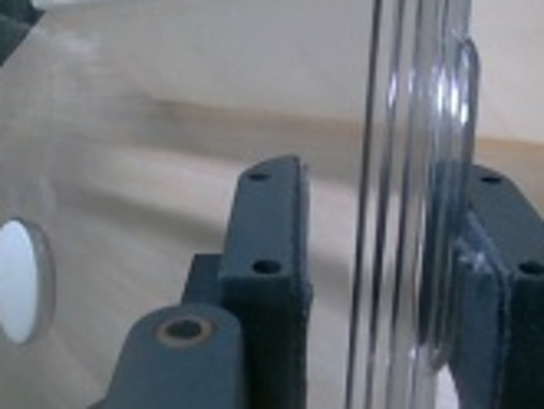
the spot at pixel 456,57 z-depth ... 9.1 centimetres
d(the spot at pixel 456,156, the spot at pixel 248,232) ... 2.9 centimetres
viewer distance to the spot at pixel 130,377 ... 6.7 centimetres
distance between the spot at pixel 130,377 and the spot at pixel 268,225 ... 2.8 centimetres
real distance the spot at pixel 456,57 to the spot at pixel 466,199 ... 1.9 centimetres
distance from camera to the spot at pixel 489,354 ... 8.1 centimetres
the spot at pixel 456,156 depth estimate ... 9.2 centimetres
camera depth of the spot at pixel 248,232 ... 8.6 centimetres
